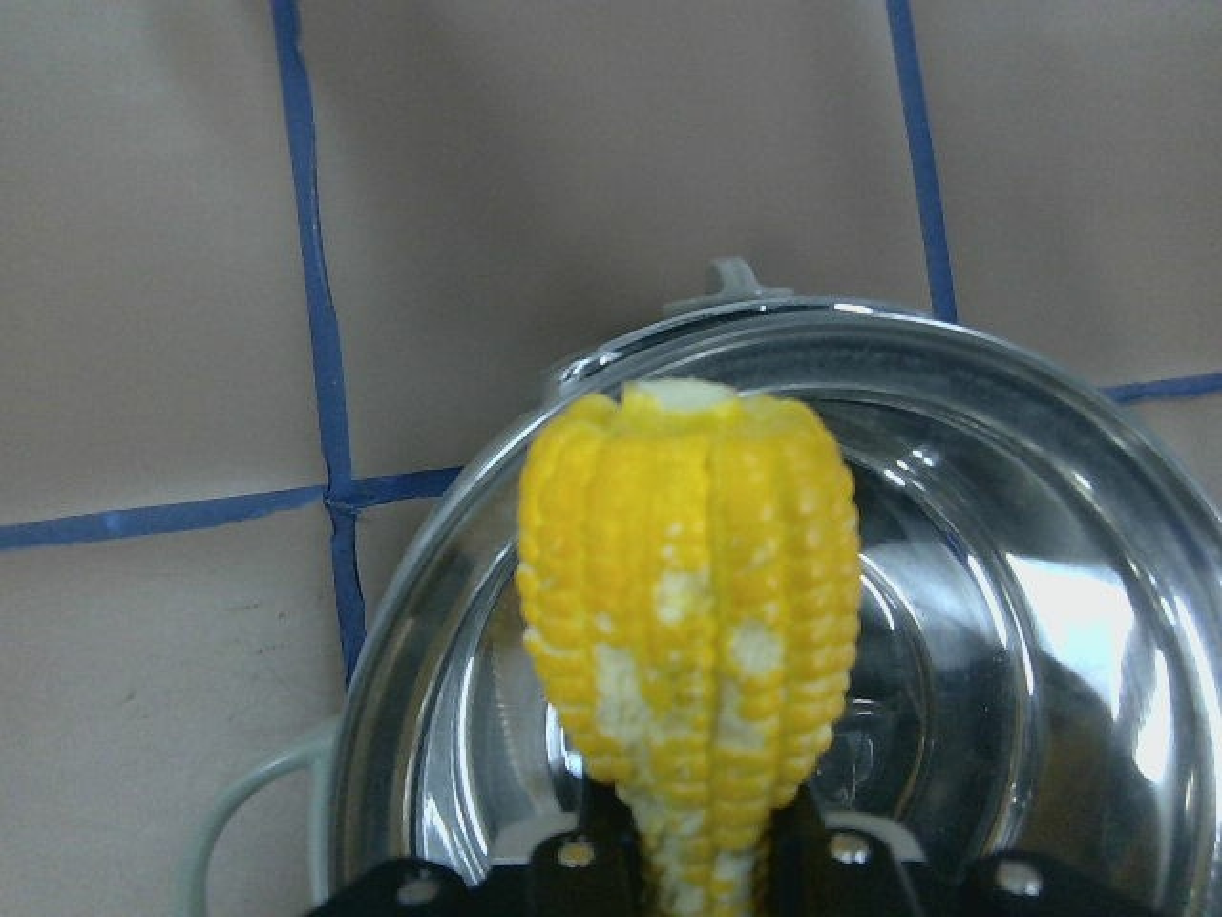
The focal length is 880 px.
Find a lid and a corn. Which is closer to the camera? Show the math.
Lid: pixel (1033, 696), depth ~ 27.2 cm
Corn: pixel (690, 572), depth ~ 11.7 cm
Depths: 11.7 < 27.2
Answer: corn
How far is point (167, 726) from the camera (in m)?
0.302
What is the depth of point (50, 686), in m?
0.297
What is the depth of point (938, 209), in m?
0.330
